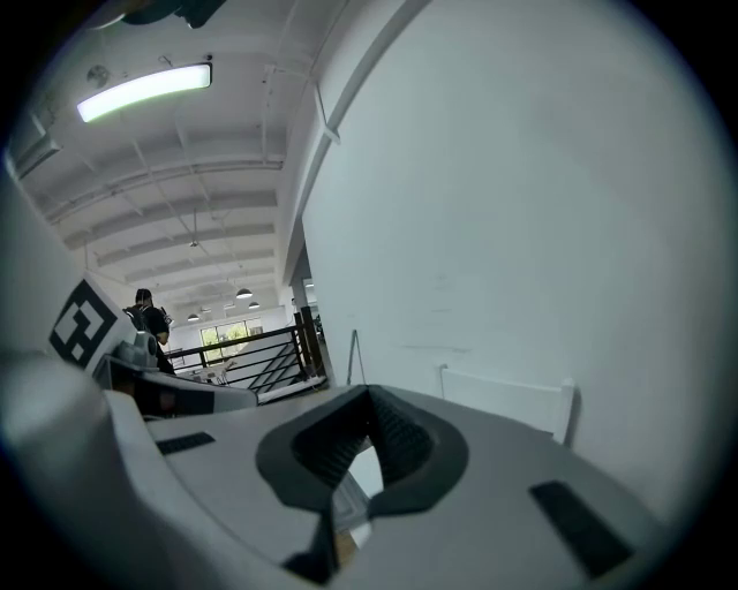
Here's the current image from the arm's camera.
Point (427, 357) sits 52.5 cm from the camera.
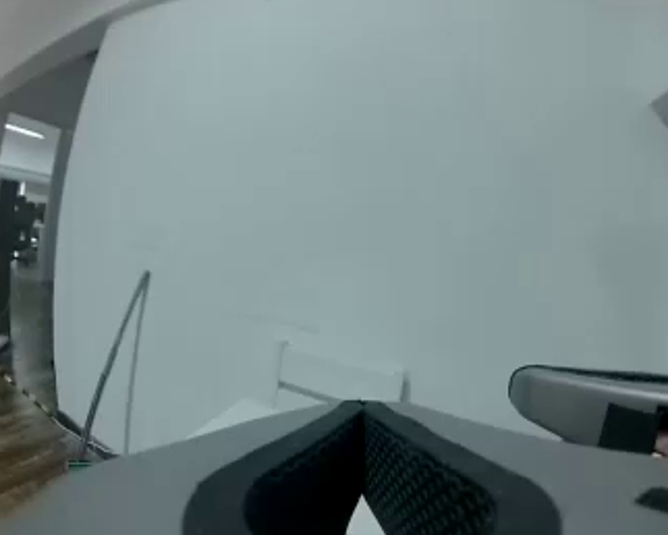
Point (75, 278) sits 113.6 cm from the camera.
